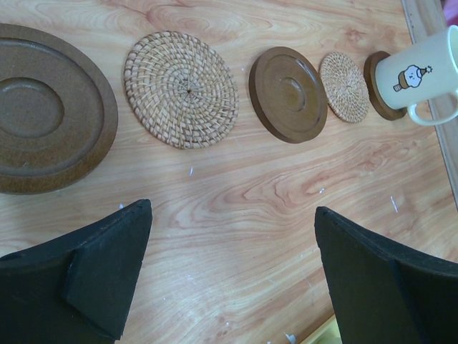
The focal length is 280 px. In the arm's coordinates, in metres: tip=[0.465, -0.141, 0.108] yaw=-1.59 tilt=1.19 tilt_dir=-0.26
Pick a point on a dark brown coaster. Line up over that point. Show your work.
Dark brown coaster: at (43, 118)
Where the gripper would land: (173, 220)
Offset right in the picture ≈ -0.099 m
Offset up in the picture ≈ 0.059 m
Picture right, in the arm's axes = (cos(yaw), sin(yaw)) = (cos(-1.59), sin(-1.59)) = (-0.019, -1.000)
Picture up, in the arm's axes = (-sin(yaw), cos(yaw)) = (1.000, -0.019)
Move = offset right × picture right + offset up × picture up = -0.099 × (-0.019, -1.000) + 0.059 × (1.000, -0.019) = (0.061, 0.098) m
New position = tip + move = (0.465, -0.141) + (0.061, 0.098) = (0.526, -0.043) m
Distance to move = √(0.061² + 0.098²) = 0.115 m
Lined up before moving (within 0.02 m)? 0.115 ≥ 0.02, so no
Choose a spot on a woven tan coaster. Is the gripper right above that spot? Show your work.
Woven tan coaster: at (181, 88)
Where the gripper would land: (173, 220)
Offset right in the picture ≈ -0.006 m (as if seen from straight overhead; perspective puts the point's pixel right of the landing spot)
Offset up in the picture ≈ 0.113 m
Picture right, in the arm's axes = (cos(yaw), sin(yaw)) = (cos(-1.59), sin(-1.59)) = (-0.019, -1.000)
Picture up, in the arm's axes = (-sin(yaw), cos(yaw)) = (1.000, -0.019)
Move = offset right × picture right + offset up × picture up = -0.006 × (-0.019, -1.000) + 0.113 × (1.000, -0.019) = (0.113, 0.004) m
New position = tip + move = (0.465, -0.141) + (0.113, 0.004) = (0.578, -0.137) m
Distance to move = √(0.113² + 0.004²) = 0.113 m
Lined up (within 0.02 m)? 0.113 ≥ 0.02, so no
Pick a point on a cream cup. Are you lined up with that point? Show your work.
Cream cup: at (418, 75)
Where the gripper would land: (173, 220)
Offset right in the picture ≈ 0.300 m
Offset up in the picture ≈ 0.206 m
Picture right, in the arm's axes = (cos(yaw), sin(yaw)) = (cos(-1.59), sin(-1.59)) = (-0.019, -1.000)
Picture up, in the arm's axes = (-sin(yaw), cos(yaw)) = (1.000, -0.019)
Move = offset right × picture right + offset up × picture up = 0.300 × (-0.019, -1.000) + 0.206 × (1.000, -0.019) = (0.200, -0.304) m
New position = tip + move = (0.465, -0.141) + (0.200, -0.304) = (0.665, -0.445) m
Distance to move = √(0.200² + (-0.304)²) = 0.364 m
Lined up (within 0.02 m)? 0.364 ≥ 0.02, so no
